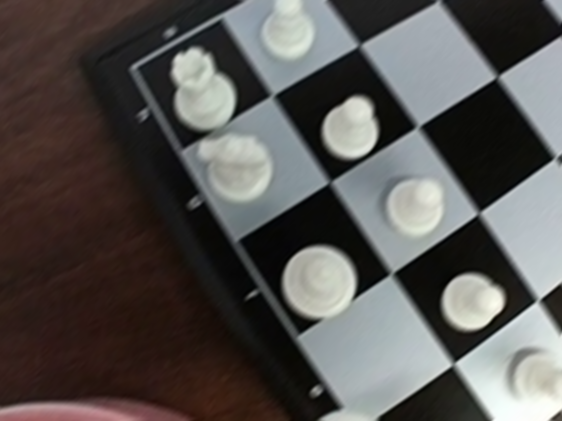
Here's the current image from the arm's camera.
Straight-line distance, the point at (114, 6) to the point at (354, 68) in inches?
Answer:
3.6 inches
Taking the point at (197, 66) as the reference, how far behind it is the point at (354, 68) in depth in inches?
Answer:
1.1 inches
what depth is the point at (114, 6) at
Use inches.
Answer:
8.2 inches
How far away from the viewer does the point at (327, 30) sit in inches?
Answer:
7.3 inches
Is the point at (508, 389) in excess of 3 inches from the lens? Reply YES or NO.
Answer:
YES
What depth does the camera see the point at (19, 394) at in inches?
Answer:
7.3 inches
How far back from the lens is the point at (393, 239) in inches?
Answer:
6.8 inches
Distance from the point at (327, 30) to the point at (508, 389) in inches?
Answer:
4.8 inches
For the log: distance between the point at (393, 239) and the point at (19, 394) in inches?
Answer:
5.1 inches
